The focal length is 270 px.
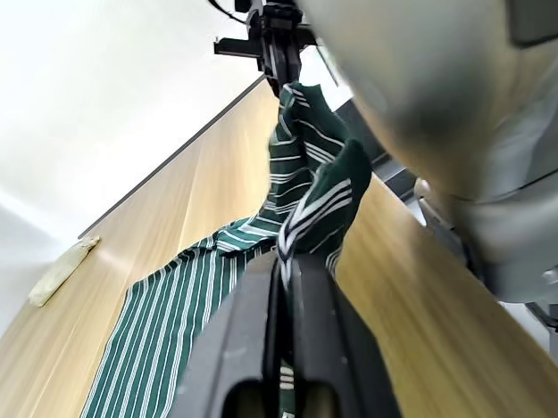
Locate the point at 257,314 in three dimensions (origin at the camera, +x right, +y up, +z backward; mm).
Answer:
(-5, -25, -63)

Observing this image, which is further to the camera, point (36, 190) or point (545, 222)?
point (36, 190)

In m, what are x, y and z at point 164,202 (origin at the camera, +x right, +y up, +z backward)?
(-0.262, 0.013, -0.626)

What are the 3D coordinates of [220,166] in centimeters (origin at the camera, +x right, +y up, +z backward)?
(-11.9, 8.7, -56.1)

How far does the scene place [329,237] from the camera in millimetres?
98

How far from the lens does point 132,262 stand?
492 mm

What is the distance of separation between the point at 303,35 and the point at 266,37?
0.123 feet

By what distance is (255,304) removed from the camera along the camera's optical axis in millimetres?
66

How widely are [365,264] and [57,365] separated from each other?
1.565 feet

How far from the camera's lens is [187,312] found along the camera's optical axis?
290 mm

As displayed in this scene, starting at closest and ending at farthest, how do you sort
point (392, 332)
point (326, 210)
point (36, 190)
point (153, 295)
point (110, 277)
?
point (326, 210) → point (392, 332) → point (153, 295) → point (110, 277) → point (36, 190)

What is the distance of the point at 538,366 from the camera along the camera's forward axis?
0.350 ft

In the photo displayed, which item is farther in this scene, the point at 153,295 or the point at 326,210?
the point at 153,295

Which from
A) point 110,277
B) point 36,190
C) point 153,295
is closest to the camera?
point 153,295

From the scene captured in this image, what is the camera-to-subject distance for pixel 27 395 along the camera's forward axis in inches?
15.06

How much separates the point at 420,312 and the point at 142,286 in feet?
1.23

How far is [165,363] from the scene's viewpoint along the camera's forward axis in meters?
0.26

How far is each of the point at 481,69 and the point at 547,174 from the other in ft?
0.26

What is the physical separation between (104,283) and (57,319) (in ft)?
0.47

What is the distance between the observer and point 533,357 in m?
0.11

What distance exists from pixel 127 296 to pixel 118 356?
0.11m

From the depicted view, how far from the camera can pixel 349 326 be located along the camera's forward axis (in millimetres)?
61

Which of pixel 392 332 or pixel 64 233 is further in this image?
pixel 64 233
